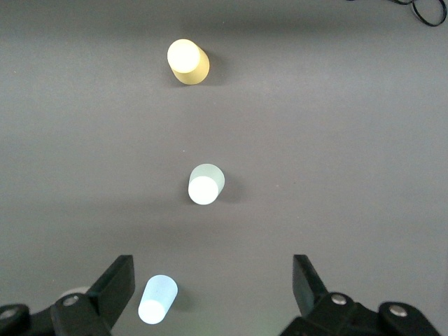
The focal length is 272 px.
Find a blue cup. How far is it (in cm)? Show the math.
Pixel: (158, 300)
Edge pixels: (143, 292), (170, 306)
Size in pixels = √((170 - 143)² + (306 - 292)²) = 30 px
True size ≈ 6.8 cm
Depth = focal length × true size / size in pixels = 272 × 6.8 / 30 = 61.7 cm
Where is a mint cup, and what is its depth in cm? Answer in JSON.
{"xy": [206, 185], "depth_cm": 50.5}
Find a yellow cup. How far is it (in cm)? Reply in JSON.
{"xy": [187, 61], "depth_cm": 46.7}
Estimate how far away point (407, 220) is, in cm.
60.0
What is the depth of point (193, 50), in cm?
46.3
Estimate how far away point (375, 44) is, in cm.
53.5
